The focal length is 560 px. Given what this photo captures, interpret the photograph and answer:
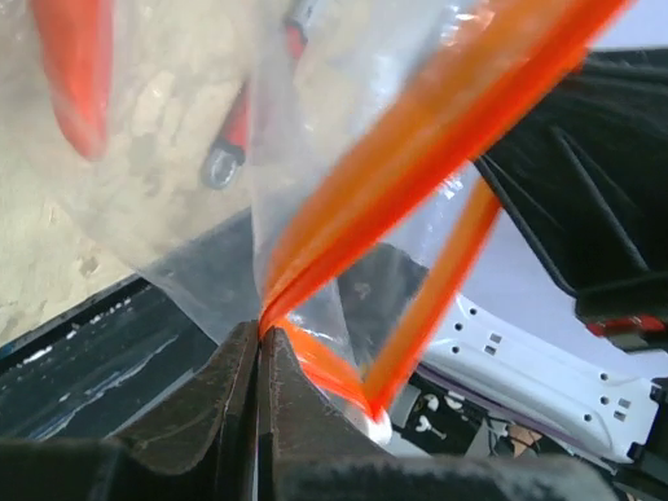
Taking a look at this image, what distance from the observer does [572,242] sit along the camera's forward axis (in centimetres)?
16.8

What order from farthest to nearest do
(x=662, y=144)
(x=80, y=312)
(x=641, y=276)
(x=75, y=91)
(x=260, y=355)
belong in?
(x=80, y=312) > (x=75, y=91) > (x=641, y=276) > (x=662, y=144) > (x=260, y=355)

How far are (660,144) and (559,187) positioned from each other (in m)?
0.03

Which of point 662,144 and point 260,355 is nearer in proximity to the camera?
point 260,355

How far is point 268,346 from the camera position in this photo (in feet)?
0.39

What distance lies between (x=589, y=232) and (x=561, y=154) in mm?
27

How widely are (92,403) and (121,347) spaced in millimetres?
41

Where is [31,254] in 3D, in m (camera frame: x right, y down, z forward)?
(-0.159, 0.002, 0.281)

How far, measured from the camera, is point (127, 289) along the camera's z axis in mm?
366

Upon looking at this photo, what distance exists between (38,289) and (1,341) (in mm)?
33

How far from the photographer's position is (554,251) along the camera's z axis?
169 millimetres

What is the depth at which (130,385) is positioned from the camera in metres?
0.40

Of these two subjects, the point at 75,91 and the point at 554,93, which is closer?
the point at 554,93

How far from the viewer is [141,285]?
0.38m

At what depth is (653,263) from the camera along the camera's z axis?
15.6 cm

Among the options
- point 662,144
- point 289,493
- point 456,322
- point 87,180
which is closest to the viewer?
point 289,493

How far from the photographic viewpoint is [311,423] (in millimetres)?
81

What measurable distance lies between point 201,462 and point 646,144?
0.13m

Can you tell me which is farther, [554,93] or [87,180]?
[87,180]

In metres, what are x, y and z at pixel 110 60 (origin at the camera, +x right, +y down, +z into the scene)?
(-0.114, -0.097, 0.274)

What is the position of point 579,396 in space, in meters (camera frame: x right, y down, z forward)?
(0.188, 0.113, 0.447)

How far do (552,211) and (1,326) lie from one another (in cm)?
27.1

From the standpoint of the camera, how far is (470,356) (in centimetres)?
46.0
